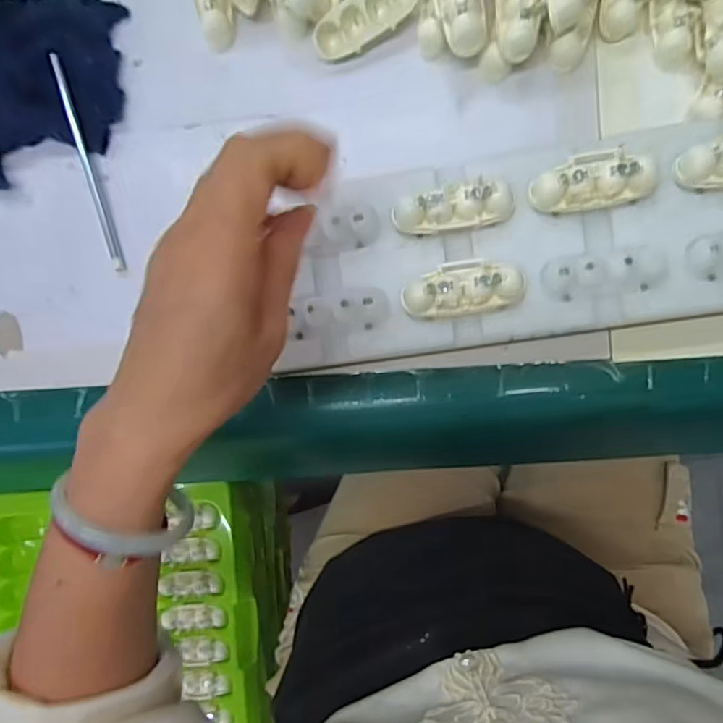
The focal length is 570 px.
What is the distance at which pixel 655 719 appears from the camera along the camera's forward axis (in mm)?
223

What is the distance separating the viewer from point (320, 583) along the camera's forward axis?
0.420 metres

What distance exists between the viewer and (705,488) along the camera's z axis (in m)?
1.053

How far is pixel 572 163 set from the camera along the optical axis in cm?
31.9

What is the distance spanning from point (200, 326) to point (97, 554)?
0.108 m

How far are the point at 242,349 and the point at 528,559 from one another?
284 mm

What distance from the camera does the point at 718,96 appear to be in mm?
334

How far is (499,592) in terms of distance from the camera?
39.0 centimetres

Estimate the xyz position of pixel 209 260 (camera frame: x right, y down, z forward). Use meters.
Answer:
(-0.055, -0.033, 0.218)

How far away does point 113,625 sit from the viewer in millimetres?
252

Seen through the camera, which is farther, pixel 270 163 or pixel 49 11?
pixel 49 11

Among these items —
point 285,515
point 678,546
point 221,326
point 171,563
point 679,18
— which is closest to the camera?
point 221,326

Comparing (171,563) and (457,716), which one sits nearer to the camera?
(457,716)

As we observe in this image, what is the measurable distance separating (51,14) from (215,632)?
473 mm

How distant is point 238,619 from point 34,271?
0.320m

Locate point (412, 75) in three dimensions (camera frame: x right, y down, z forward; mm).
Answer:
(30, -161, 374)

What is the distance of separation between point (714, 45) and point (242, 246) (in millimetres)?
274

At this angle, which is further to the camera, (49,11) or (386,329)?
(49,11)

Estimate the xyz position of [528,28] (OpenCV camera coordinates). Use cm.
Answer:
(8.9, -16.9, 33.9)

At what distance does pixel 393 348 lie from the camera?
0.328 metres

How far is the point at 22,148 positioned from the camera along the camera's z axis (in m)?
0.401

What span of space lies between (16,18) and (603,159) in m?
0.366

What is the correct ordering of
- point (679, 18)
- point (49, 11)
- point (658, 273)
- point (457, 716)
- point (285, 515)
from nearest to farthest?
point (457, 716) < point (658, 273) < point (679, 18) < point (49, 11) < point (285, 515)
